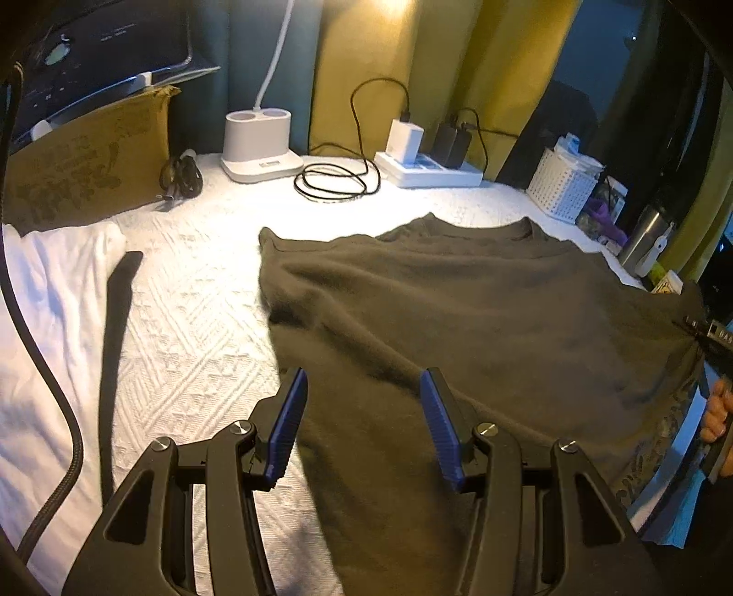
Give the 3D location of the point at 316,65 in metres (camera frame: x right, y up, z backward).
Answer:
(-0.067, 0.314, -0.272)

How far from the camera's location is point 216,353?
16.0cm

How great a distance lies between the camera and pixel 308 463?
0.129 m

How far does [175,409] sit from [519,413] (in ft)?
0.748

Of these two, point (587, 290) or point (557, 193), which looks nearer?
point (587, 290)

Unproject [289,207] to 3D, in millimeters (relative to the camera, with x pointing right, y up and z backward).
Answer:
(-82, 99, -276)

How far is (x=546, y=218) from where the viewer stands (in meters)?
0.429

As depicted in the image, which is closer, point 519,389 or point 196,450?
point 196,450

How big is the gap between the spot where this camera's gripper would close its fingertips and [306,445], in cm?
5.4

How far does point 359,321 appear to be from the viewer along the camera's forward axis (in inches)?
6.97

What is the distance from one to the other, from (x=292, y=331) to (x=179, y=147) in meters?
0.339

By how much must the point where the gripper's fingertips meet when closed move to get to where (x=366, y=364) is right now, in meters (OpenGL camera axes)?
(0.000, -0.002, -0.033)

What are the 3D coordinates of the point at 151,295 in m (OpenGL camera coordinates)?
(-0.167, 0.005, -0.170)

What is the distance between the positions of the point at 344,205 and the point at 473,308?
0.588 feet

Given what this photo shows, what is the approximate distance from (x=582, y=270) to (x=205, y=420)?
1.470 ft

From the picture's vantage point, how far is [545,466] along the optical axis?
2.39 inches

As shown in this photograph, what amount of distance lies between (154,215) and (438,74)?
0.417 m

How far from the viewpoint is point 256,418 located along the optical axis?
0.082m

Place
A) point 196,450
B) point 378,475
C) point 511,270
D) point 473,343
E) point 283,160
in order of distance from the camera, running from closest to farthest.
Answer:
point 196,450 < point 378,475 < point 473,343 < point 511,270 < point 283,160

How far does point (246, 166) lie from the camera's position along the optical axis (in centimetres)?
30.2

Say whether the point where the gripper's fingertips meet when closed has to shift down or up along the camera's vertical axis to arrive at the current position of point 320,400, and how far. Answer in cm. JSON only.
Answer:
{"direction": "down", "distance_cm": 2.0}

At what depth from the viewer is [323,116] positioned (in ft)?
1.118

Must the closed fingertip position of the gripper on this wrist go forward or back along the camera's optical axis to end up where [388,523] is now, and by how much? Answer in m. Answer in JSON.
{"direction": "back", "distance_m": 0.023}

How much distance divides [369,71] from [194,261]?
317 millimetres

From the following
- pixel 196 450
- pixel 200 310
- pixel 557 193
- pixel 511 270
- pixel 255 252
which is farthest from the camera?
pixel 557 193

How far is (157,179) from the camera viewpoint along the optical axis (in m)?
0.221

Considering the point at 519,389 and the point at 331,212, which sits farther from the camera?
the point at 331,212
